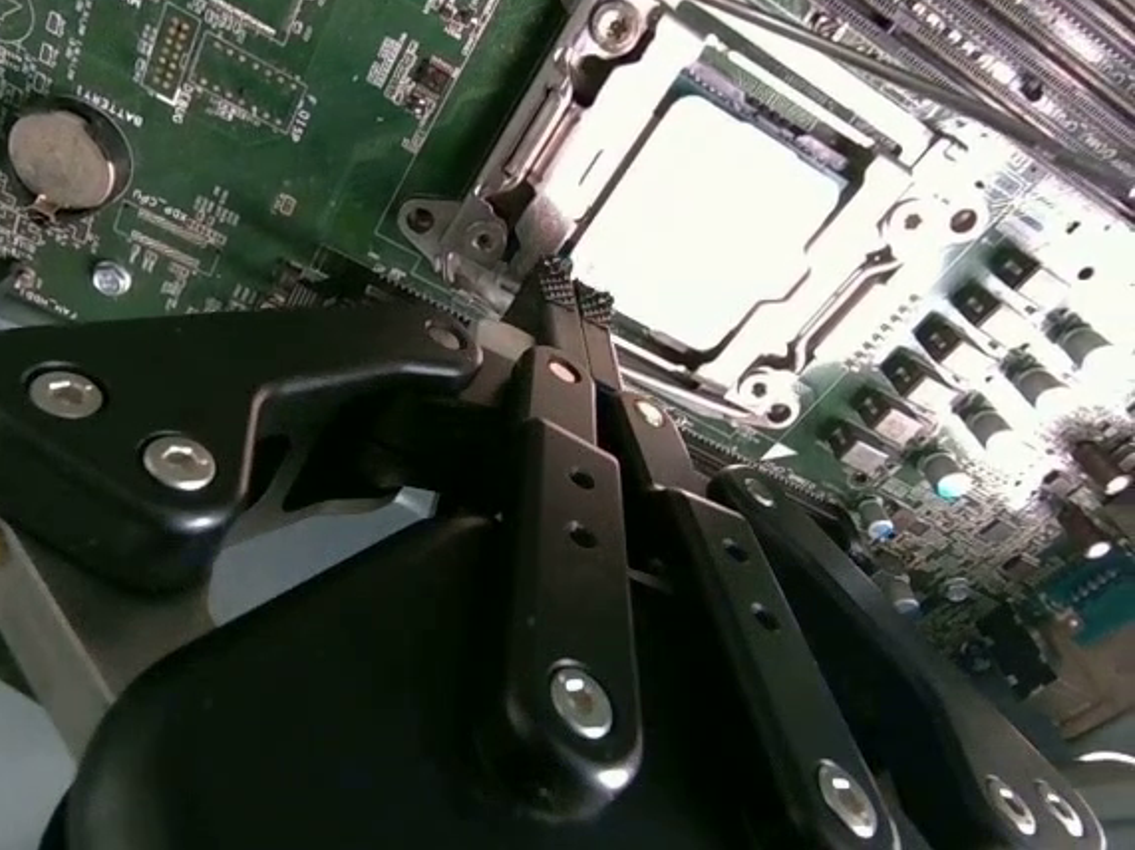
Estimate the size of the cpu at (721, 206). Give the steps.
Real size ≈ 4.3 cm
Endpoints: (648, 324), (766, 135)
Size in the image = √((766 − 648)² + (324 − 135)²) = 223 px
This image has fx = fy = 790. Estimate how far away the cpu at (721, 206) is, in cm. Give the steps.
Depth = focal length × real size ÷ size in the image = 790 × 4.3 ÷ 223 = 15.2 cm
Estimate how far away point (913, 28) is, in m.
0.136
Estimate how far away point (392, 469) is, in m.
0.108
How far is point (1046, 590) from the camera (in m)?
0.214
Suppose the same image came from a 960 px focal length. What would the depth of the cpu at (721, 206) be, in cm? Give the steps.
Depth = focal length × real size ÷ size in the image = 960 × 4.3 ÷ 223 = 18.5 cm
